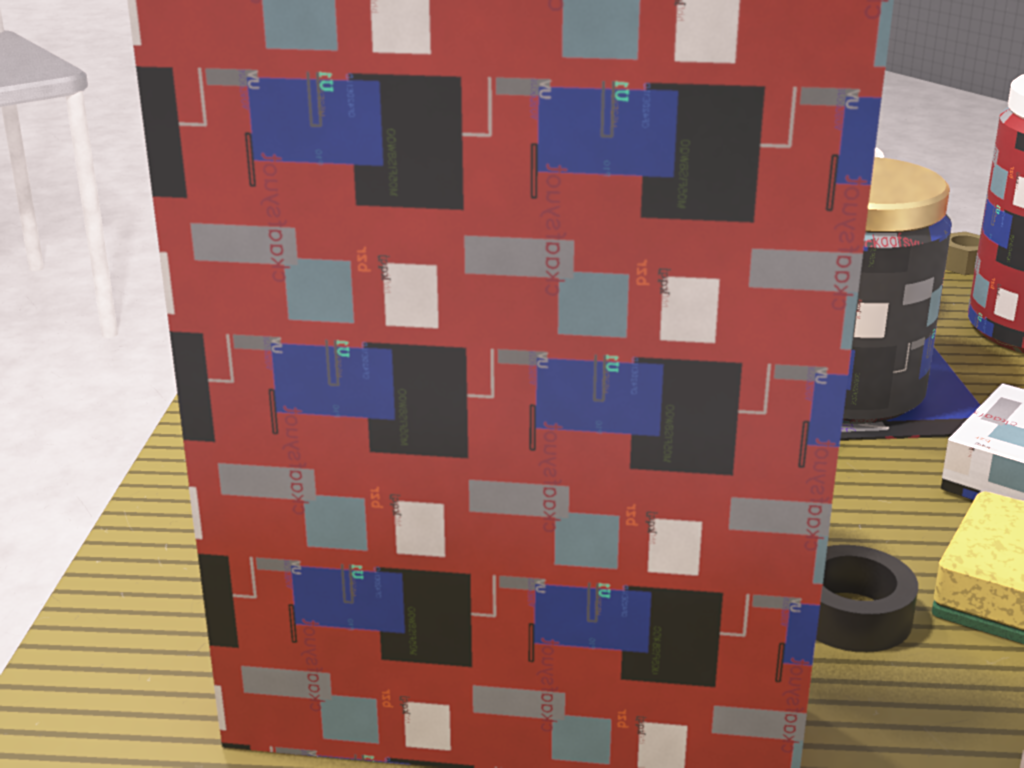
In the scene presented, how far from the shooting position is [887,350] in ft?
2.248

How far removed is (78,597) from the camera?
1.900 ft

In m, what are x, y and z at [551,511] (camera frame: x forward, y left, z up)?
(0.432, -0.012, -0.040)

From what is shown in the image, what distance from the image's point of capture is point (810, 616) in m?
0.437

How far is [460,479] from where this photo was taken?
43.1 centimetres

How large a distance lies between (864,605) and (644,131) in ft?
0.825

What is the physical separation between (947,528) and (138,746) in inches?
14.31

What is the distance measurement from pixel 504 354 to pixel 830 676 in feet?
0.702

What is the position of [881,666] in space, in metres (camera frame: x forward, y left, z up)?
(0.537, -0.145, -0.111)

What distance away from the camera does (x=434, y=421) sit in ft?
1.387

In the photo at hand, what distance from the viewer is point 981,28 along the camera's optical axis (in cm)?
374.7

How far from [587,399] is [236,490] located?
0.120 meters

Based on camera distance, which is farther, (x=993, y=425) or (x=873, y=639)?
(x=993, y=425)

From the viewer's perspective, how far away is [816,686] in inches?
20.74

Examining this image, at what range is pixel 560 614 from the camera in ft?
1.475

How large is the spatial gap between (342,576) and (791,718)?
157 mm

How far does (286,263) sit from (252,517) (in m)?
0.092

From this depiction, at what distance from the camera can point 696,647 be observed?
1.471 feet

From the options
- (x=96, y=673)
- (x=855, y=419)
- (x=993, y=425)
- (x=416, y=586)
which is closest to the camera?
(x=416, y=586)

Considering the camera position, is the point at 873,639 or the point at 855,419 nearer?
the point at 873,639

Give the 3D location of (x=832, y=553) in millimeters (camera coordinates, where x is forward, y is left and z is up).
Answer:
(574, -134, -71)

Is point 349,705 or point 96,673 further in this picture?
point 96,673

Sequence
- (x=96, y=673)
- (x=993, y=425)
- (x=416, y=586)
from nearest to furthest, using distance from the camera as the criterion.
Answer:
1. (x=416, y=586)
2. (x=96, y=673)
3. (x=993, y=425)
